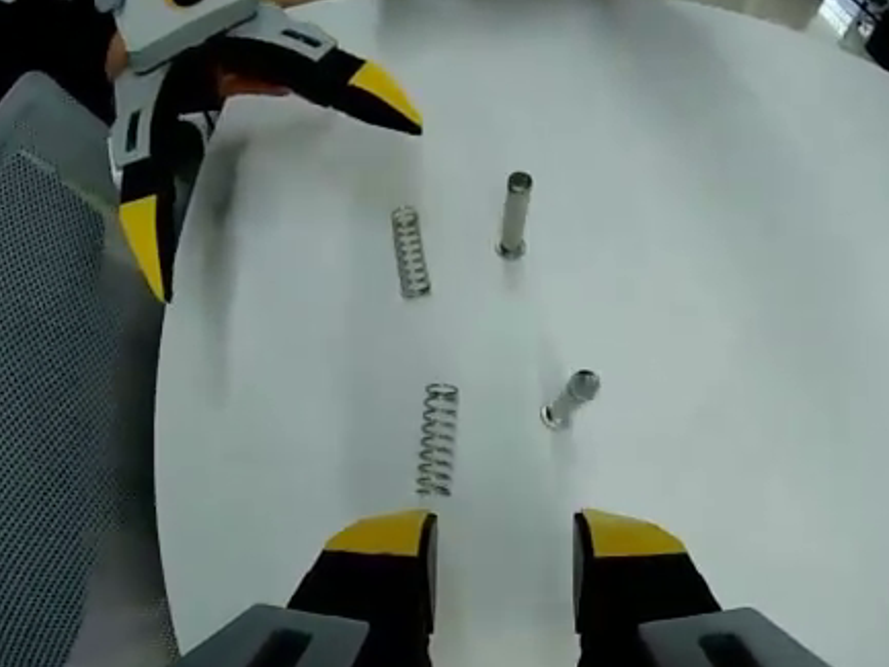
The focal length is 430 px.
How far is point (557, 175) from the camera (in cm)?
26.4
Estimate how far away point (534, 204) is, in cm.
25.3
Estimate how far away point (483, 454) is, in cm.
19.6
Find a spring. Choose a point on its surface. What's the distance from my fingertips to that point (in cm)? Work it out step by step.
Where the fingertips would meet: pixel (502, 520), depth ≈ 12.5 cm
Spring: pixel (442, 397), depth ≈ 20.6 cm
Ahead = object depth − fingertip depth = 20.6 − 12.5 = 8.1 cm
Right of the fingertips ≈ -2.7 cm
Down from the fingertips ≈ -2.6 cm
Total distance = √(ahead² + right² + down²) = √(8.1² + (-2.7)² + (-2.6)²) = 8.9 cm
